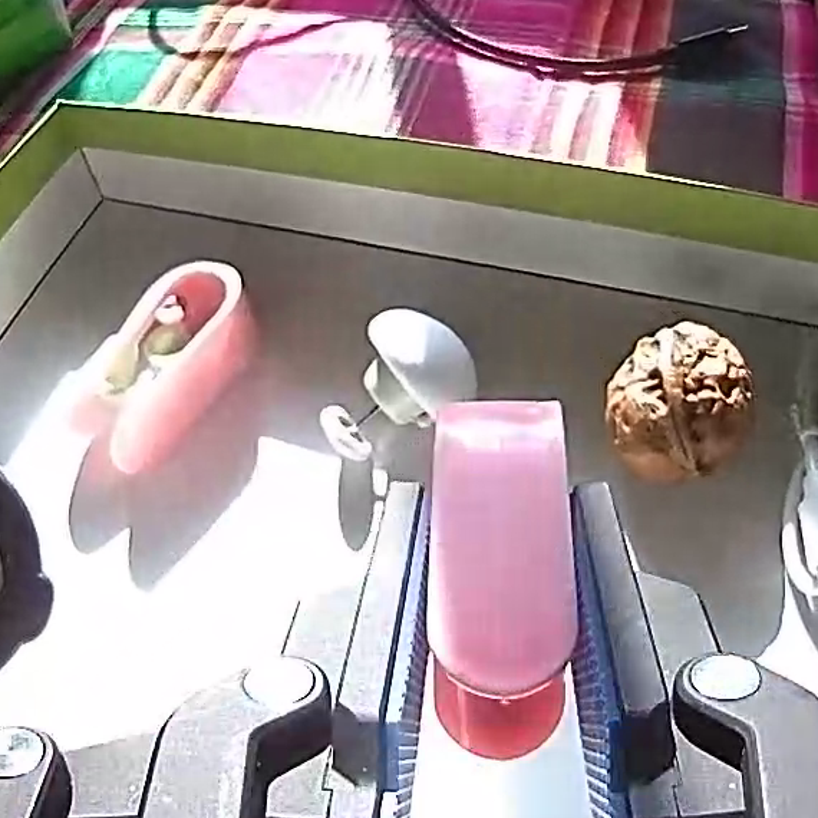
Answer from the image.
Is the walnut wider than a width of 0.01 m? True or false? true
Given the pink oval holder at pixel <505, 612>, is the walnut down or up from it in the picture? up
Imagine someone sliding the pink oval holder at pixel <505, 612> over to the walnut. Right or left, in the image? right
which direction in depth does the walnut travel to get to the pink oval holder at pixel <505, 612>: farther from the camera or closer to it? closer
